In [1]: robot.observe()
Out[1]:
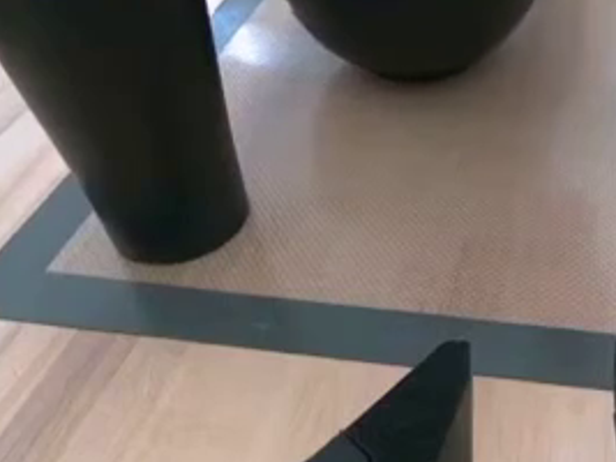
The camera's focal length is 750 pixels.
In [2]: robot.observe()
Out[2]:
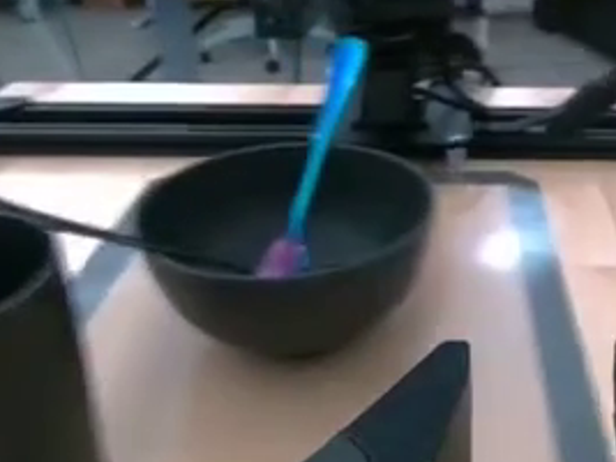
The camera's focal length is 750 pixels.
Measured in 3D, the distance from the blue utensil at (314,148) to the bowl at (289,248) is 0.06 m.
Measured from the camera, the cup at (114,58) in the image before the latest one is 0.27 m away.
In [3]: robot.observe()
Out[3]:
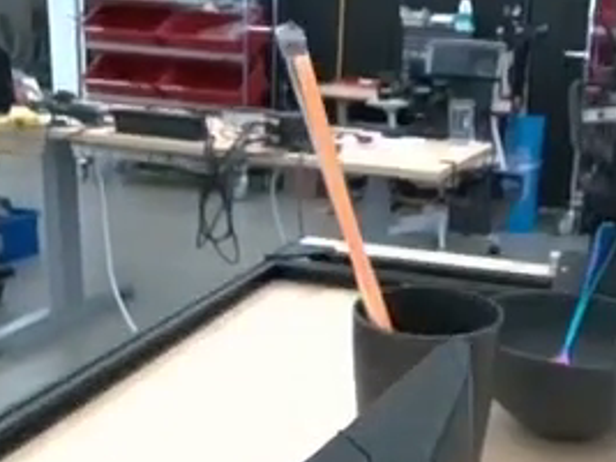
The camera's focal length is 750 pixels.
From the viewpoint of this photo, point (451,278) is 0.85 m away.
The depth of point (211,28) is 5.09 m.
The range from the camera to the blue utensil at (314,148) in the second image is 0.46 m.
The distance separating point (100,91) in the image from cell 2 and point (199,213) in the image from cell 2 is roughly 0.43 m.
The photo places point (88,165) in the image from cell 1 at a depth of 0.31 m.
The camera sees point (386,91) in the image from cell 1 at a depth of 0.41 m.
